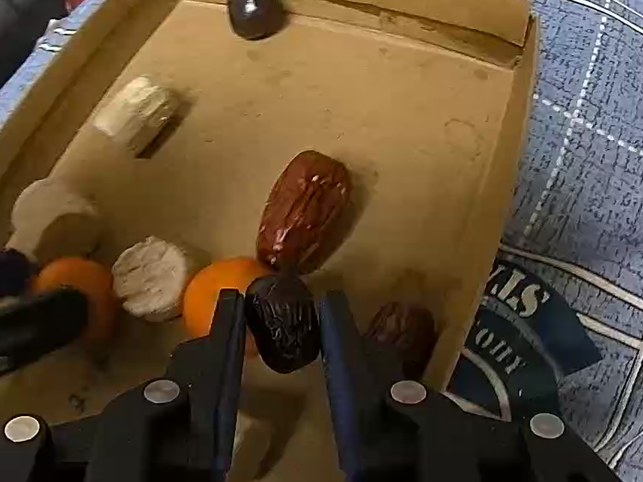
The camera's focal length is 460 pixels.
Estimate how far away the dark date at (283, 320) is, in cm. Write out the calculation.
Physical span ≈ 2.6 cm
Edge pixels: (266, 275), (302, 367)
Span in pixels = √((302 − 266)² + (367 − 275)²) = 99 px
Distance from the camera = focal length × physical span / span in pixels = 460 × 2.6 / 99 = 12.1 cm
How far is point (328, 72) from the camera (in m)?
0.204
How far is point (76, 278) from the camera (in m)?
0.151
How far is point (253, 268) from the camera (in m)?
0.145
